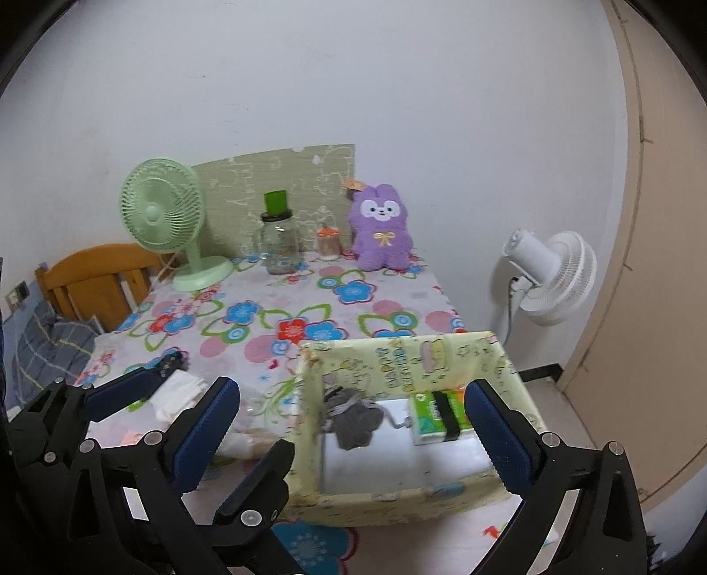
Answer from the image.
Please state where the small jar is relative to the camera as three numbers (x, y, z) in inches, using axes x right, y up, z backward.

(-2.1, 5.6, -25.1)

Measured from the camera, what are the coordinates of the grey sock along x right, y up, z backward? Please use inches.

(0.1, -4.3, -9.5)

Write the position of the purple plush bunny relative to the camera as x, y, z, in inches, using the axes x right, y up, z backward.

(2.6, 6.0, -22.8)

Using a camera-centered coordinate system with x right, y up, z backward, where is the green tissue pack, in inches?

(3.3, -4.6, -9.7)

